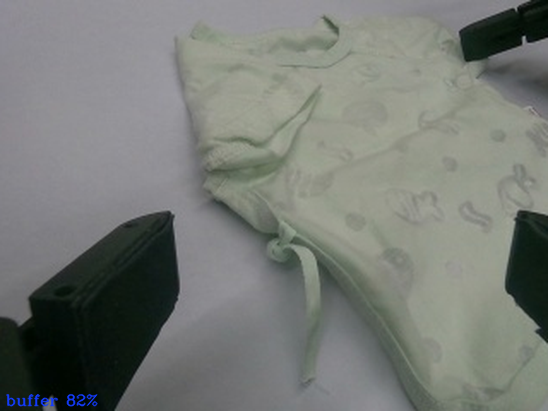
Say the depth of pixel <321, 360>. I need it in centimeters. 12.1 cm.
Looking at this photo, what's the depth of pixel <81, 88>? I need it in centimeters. 19.0 cm.
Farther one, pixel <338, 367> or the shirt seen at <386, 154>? The shirt seen at <386, 154>.
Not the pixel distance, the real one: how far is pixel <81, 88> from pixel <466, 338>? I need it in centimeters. 20.6 cm.
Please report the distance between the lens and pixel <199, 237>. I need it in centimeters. 14.5 cm.
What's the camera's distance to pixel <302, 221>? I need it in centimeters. 14.3 cm.
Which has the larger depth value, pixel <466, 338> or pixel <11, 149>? Pixel <11, 149>.
